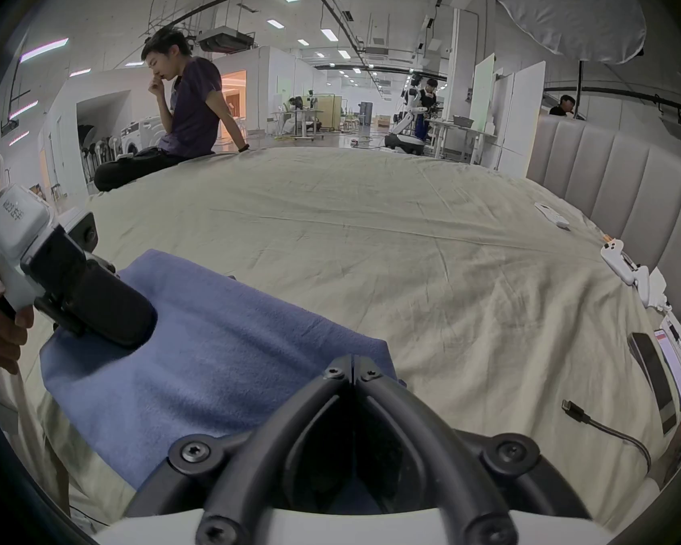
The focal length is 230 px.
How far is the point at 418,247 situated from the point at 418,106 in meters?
4.11

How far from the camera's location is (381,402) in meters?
0.07

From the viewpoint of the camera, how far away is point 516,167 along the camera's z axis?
6.806 feet

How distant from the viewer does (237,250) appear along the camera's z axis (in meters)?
0.25

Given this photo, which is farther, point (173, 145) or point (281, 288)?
point (173, 145)

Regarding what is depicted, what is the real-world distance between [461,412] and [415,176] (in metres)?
0.56

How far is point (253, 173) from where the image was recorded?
20.84 inches

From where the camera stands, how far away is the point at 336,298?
199 millimetres

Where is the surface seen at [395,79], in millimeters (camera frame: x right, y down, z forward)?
(1340, -4974, 4356)

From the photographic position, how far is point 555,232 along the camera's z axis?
0.34 meters

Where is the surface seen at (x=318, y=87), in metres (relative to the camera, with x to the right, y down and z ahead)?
(-0.682, -4.896, 4.768)

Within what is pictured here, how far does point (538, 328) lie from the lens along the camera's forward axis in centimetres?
16.6

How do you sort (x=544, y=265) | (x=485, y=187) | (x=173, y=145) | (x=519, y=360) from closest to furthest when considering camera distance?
(x=519, y=360), (x=544, y=265), (x=485, y=187), (x=173, y=145)

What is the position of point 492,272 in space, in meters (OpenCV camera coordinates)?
(0.180, 0.002, 0.232)

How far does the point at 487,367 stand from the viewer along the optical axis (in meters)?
0.15

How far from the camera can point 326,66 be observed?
4.43m

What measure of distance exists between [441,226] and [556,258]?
0.21 meters

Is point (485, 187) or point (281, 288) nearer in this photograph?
point (281, 288)

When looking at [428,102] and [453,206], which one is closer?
[453,206]

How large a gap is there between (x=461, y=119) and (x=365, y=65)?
348.6 centimetres

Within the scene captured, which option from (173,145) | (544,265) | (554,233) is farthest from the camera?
(173,145)

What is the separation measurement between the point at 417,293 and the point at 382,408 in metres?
0.15

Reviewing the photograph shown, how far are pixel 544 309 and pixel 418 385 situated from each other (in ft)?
0.59
